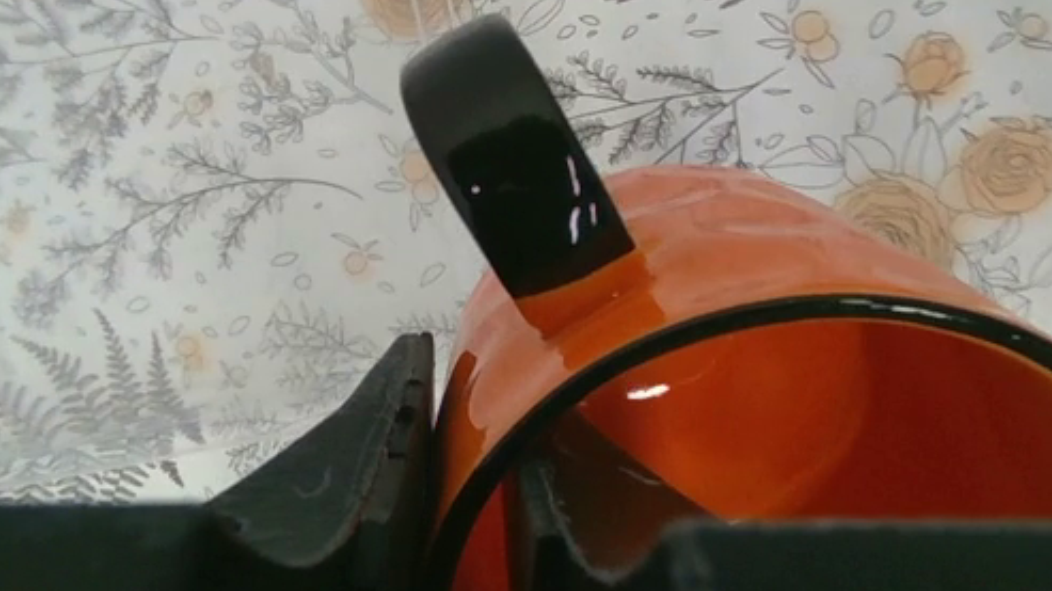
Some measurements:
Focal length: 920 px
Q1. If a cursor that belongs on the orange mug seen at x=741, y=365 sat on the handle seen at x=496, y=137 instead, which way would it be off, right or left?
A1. Left

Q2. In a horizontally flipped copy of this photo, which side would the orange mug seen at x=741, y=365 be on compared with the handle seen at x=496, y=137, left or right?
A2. Left

